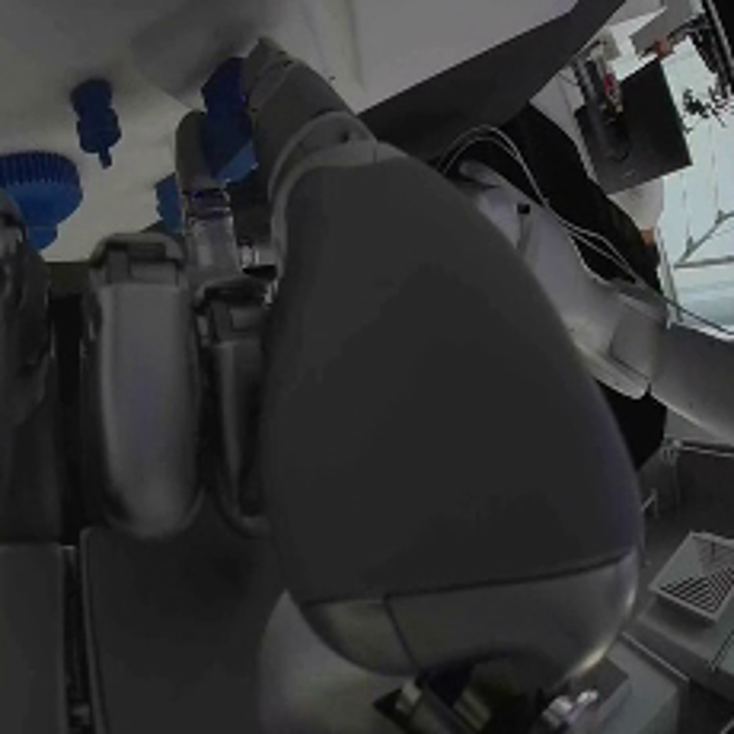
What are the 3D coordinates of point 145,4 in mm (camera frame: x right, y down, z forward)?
(-57, -73, 82)

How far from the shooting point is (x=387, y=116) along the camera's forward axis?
302mm

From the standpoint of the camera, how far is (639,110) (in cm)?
131.3

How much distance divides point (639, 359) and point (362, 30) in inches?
21.56

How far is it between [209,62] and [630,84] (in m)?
1.740

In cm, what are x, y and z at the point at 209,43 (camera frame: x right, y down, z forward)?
(-4.5, -7.4, 10.2)

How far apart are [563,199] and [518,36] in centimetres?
128.3

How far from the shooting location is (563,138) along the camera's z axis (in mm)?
1383

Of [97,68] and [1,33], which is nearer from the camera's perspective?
[1,33]

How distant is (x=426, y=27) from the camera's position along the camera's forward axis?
0.161 meters

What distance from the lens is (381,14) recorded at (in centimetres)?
13.3

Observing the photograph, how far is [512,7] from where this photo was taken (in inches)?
7.06

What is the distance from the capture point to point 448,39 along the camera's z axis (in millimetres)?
189

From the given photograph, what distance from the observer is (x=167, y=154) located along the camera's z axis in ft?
0.586

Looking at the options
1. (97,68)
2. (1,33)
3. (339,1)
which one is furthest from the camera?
(339,1)

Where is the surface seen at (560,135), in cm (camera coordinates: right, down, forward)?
(72.5, -62.5, 138.2)

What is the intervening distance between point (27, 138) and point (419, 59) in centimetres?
18.9

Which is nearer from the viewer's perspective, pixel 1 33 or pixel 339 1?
pixel 1 33

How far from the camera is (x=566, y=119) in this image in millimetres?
1404

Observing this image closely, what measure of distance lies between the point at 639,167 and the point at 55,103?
183.4cm

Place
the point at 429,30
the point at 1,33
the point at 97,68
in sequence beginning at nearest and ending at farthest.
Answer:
the point at 1,33 < the point at 97,68 < the point at 429,30
